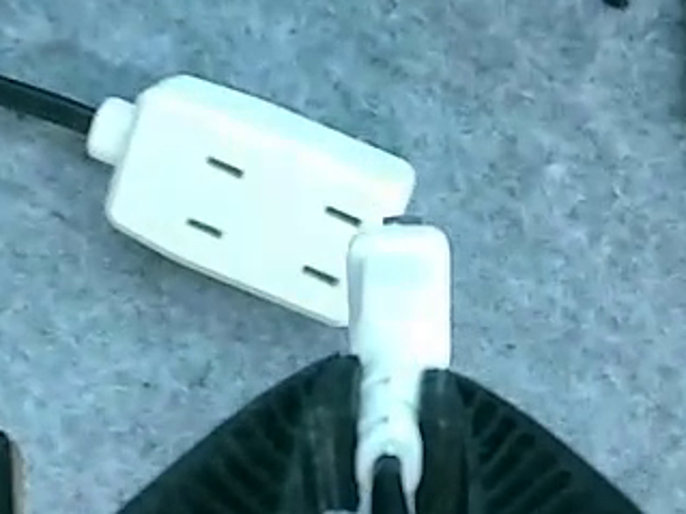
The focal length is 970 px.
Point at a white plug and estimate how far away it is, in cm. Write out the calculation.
Position in the image: (235, 186)
Edges: (206, 272), (273, 106)
Span in pixels = √((273 - 206)² + (272 - 106)²) = 179 px
Physical span ≈ 3.2 cm
Depth = focal length · physical span / span in pixels = 970 · 3.2 / 179 = 17.3 cm
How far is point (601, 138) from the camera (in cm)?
18.0
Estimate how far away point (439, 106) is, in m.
0.179
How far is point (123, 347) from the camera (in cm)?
19.6
